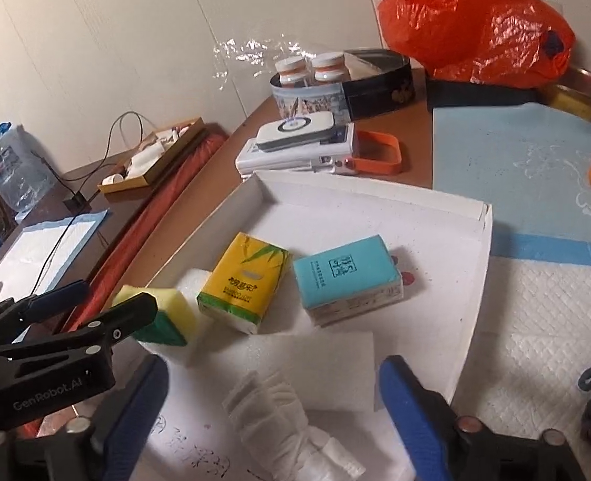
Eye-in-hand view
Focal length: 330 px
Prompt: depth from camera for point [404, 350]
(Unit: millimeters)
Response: 209 mm

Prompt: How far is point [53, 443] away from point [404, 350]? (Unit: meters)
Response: 0.210 m

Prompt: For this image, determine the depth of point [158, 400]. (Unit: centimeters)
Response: 9.8 cm

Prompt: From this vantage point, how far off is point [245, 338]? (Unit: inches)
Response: 9.9 in

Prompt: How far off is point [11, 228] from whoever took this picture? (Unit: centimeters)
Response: 165.1 cm

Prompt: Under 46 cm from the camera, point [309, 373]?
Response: yes

